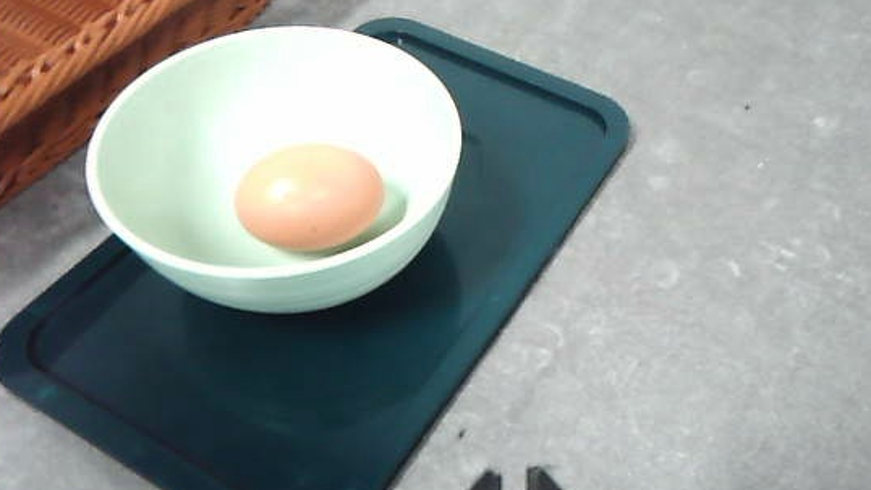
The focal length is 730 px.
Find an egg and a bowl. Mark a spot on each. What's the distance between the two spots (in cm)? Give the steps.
Egg: pixel (308, 196), depth: about 28.2 cm
Bowl: pixel (167, 175), depth: about 29.4 cm
Gap across the image: about 6.0 cm
Depth gap = 29.4 - 28.2 = 1.2 cm
Total distance = sqrt(gap across the image^2 + depth gap^2) = sqrt(6.0^2 + 1.2^2) = 6.1 cm
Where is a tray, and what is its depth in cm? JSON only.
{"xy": [468, 304], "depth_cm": 30.7}
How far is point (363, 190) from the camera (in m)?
0.29
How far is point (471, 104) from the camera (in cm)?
37.8
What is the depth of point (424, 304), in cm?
30.6
